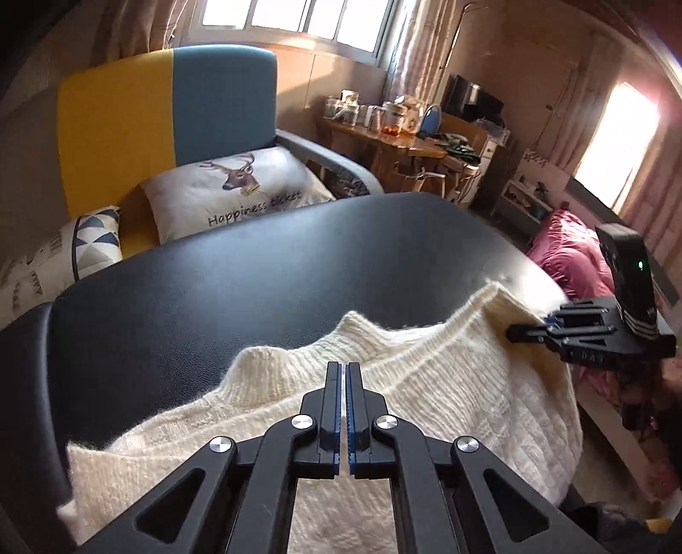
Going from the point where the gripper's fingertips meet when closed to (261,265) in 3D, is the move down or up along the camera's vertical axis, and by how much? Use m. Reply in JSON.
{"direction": "up", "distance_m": 0.075}

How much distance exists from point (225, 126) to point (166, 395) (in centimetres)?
81.4

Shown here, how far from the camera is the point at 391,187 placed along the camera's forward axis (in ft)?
3.77

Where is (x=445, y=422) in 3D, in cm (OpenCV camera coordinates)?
(8.3, 9.8, 17.8)

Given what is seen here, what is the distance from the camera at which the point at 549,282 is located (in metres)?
0.48

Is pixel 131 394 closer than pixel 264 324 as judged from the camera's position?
Yes

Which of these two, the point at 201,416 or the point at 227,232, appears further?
the point at 227,232

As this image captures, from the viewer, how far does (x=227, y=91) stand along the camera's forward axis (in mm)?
574

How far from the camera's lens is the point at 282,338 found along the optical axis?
244mm

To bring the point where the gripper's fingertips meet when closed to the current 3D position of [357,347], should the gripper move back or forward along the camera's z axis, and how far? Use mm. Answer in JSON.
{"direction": "forward", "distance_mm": 102}

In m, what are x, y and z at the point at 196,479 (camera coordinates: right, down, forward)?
(-0.040, 0.050, 0.052)

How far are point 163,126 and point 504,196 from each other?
267.9 cm

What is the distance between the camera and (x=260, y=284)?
0.936ft

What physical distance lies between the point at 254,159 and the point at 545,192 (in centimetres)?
260.1

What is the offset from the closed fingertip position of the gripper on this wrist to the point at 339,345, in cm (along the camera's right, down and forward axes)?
(0.0, 0.7, 10.2)

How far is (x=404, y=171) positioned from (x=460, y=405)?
1.23 meters

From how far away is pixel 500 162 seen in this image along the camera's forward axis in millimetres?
2002

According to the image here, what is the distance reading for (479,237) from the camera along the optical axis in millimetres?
518

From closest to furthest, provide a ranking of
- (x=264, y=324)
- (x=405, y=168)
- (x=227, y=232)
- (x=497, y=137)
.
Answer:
1. (x=264, y=324)
2. (x=227, y=232)
3. (x=405, y=168)
4. (x=497, y=137)

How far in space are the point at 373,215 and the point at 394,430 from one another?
429mm

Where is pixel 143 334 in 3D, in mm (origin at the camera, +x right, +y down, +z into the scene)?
(-197, 35, 206)

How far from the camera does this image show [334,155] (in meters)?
0.71

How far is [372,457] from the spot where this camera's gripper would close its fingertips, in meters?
0.07

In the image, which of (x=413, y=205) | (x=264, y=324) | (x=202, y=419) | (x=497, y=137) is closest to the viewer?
(x=202, y=419)

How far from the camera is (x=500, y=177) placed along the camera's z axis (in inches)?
80.68

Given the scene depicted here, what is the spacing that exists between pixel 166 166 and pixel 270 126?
38.6cm

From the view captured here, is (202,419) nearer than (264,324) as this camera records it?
Yes
